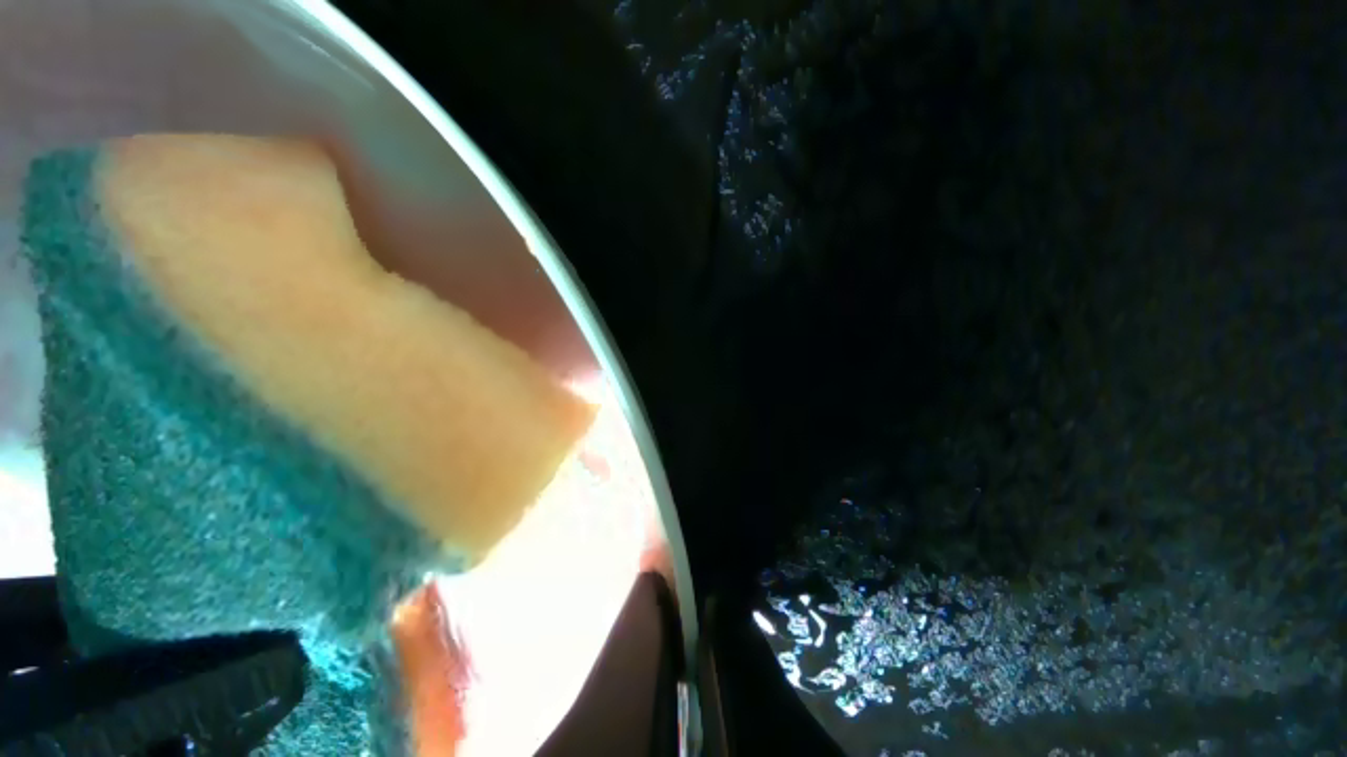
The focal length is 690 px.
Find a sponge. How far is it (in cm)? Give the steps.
Pixel: (276, 400)
Edges: (40, 306), (477, 559)
Size in the image = √((477 − 40)² + (559 − 306)²) = 505 px
Real size ≈ 5.4 cm
Distance from the camera = focal length × real size ÷ size in the image = 690 × 5.4 ÷ 505 = 7.4 cm
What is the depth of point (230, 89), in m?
0.087
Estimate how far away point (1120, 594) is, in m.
0.085
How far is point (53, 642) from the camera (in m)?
0.082
